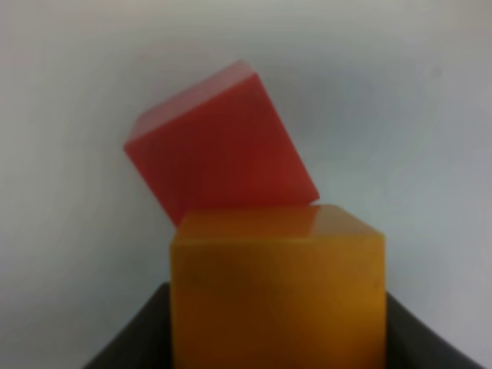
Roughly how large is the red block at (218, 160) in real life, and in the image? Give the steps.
Real span ≈ 4.0 cm
Opposite edges: (154, 193), (283, 127)
Apparent span = √((283 − 154)² + (193 − 127)²) = 145 px
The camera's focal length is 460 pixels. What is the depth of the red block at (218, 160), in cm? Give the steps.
Distance = focal length × real span / apparent span = 460 × 4.0 / 145 = 12.7 cm
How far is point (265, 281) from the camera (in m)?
0.099
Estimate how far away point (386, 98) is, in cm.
16.8
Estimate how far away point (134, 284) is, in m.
0.177
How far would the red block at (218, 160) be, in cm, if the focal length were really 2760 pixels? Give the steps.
Distance = focal length × real span / apparent span = 2760 × 4.0 / 145 = 76.1 cm
